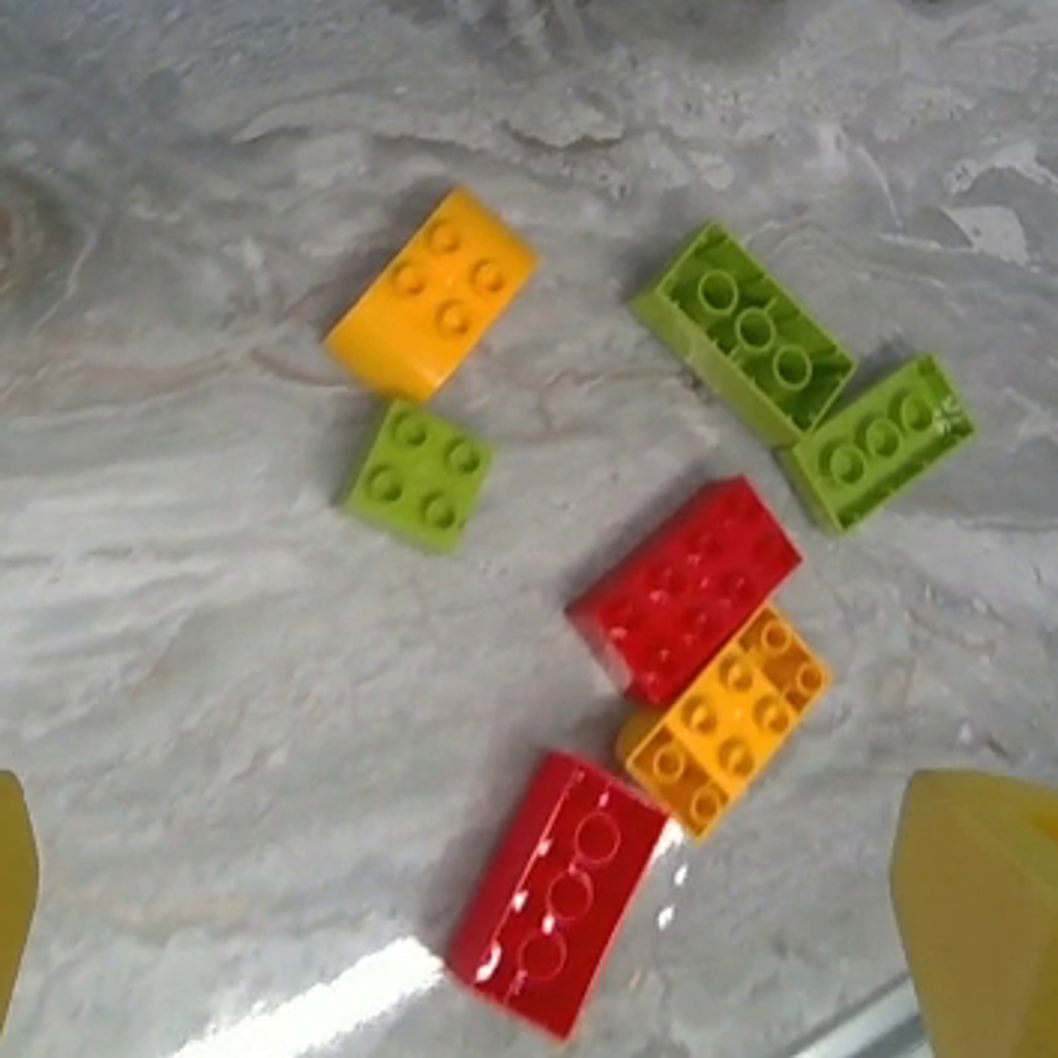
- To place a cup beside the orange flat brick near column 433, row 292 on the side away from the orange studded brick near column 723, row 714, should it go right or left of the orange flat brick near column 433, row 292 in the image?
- left
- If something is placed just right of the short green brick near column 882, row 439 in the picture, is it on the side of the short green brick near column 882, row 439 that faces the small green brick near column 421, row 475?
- no
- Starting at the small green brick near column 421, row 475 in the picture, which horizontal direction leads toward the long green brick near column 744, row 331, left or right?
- right
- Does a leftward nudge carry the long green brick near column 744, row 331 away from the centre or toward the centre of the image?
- toward the centre
